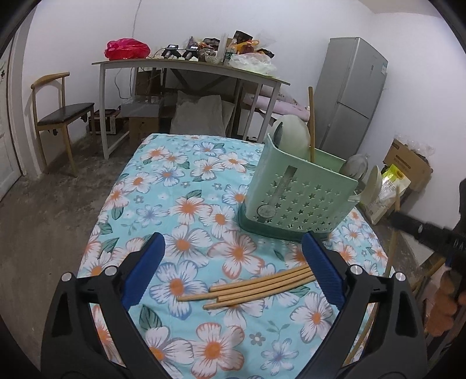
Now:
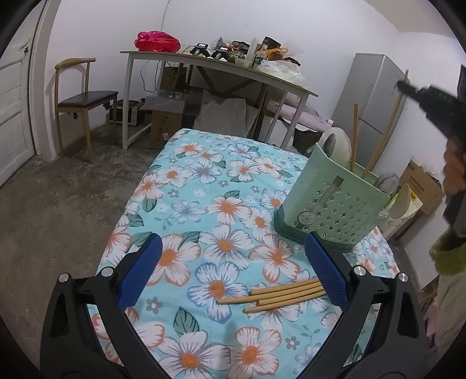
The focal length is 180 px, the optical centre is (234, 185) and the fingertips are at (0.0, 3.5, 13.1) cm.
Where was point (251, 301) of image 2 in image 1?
[211, 298]
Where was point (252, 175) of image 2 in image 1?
[216, 172]
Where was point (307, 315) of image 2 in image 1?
[273, 310]
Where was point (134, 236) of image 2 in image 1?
[105, 243]
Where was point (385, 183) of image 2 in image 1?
[351, 166]
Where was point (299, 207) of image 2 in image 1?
[256, 201]
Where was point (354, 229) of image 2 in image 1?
[323, 218]
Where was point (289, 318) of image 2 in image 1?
[252, 314]
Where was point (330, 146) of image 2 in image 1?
[278, 135]
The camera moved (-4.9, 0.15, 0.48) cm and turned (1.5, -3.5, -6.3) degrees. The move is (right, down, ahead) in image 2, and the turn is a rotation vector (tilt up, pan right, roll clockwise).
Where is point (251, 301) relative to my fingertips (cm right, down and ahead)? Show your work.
Match in image 1: (211, 298)
Lens distortion: too large to triangulate
Depth by eye: about 16.9 cm
Right of the camera: about 2.0 cm
Down from the camera: about 13.0 cm
From the fingertips = (right, down, depth) - fingertips = (2.0, 13.0, 16.9) - (0.0, 3.5, 13.1) = (2.0, 9.5, 3.8) cm
If I closed now, would that point be between the fingertips? no
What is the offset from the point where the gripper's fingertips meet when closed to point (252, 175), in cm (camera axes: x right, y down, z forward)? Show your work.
Match in image 1: (216, 172)
Lens distortion: small
Without the rotation = (216, 172) rotated by (-1.5, 3.5, 6.3) degrees = (228, 175)
Parallax in x = 228 - 252 = -24 px
Pixels from centre = 228 - 234 = -6 px
Depth = (focal length * move right - pixels from centre * move ahead) / parallax = (180 * (-4.9) - (-6) * 0.48) / (-24) = (-882 - (-2.88)) / (-24) = -879.12 / (-24) = 36.6 cm
Right of the camera: about 3.9 cm
Down from the camera: about -2.2 cm
From the fingertips = (right, down, depth) - fingertips = (3.9, -2.2, 36.6) - (0.0, 3.5, 13.1) = (3.9, -5.7, 23.5) cm
If I closed now, would that point be between the fingertips? no
